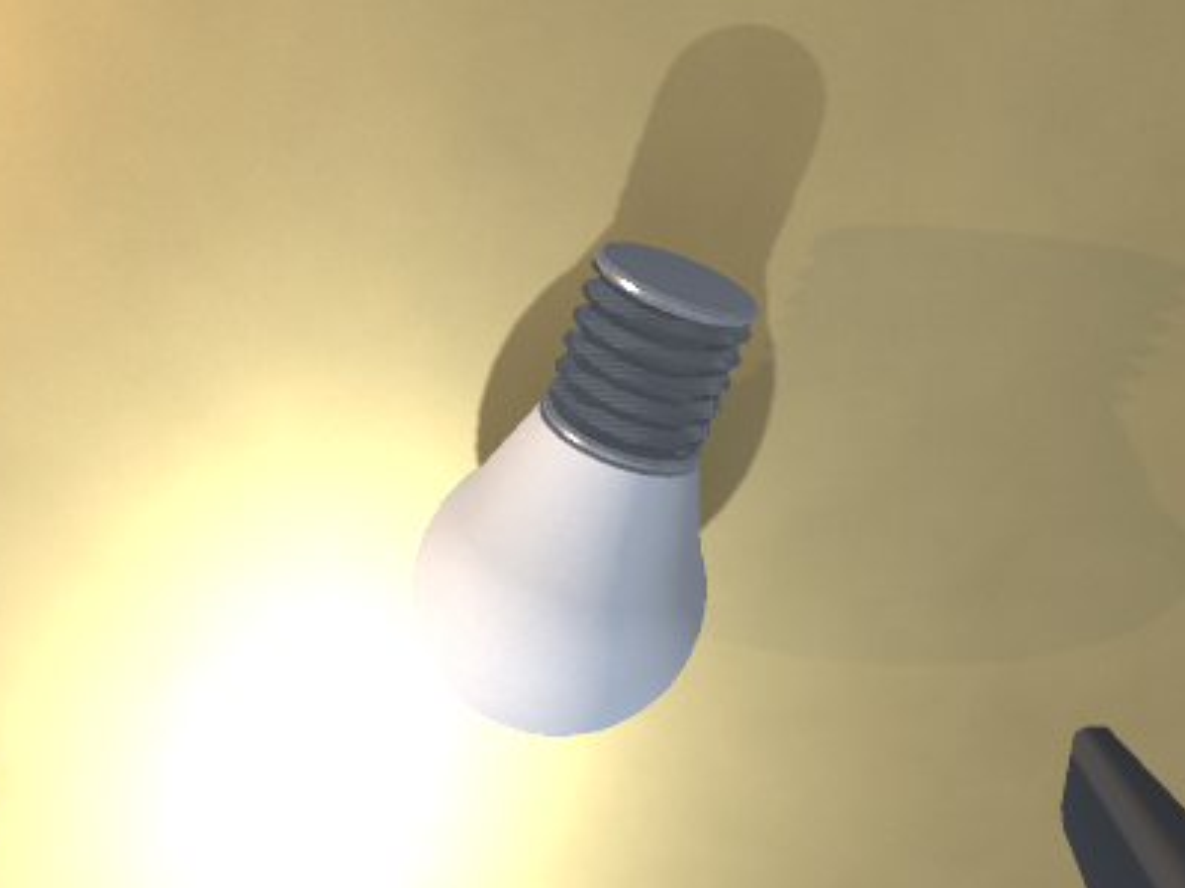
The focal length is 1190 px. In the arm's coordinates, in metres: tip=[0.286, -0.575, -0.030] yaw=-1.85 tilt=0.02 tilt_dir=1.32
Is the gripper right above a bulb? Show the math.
Bulb: at (589, 509)
Going straight down, the gripper lands at: (570, 480)
Gap right in the image ≈ 0.002 m
Gap up in the image ≈ -0.004 m
Image right, in the arm's axes = (cos(yaw), sin(yaw)) = (cos(-1.85), sin(-1.85)) = (-0.276, -0.961)
Image up, in the arm's axes = (-sin(yaw), cos(yaw)) = (0.961, -0.276)
Move = gap right × image right + gap up × image up = 0.002 × (-0.276, -0.961) + (-0.004) × (0.961, -0.276) = (-0.004, -0.001) m
Target = tip + move = (0.286, -0.575) + (-0.004, -0.001) = (0.282, -0.576) m
Distance to move = √((-0.004)² + (-0.001)²) = 0.004 m
Lined up (within 0.02 m)? 0.004 < 0.02, so yes
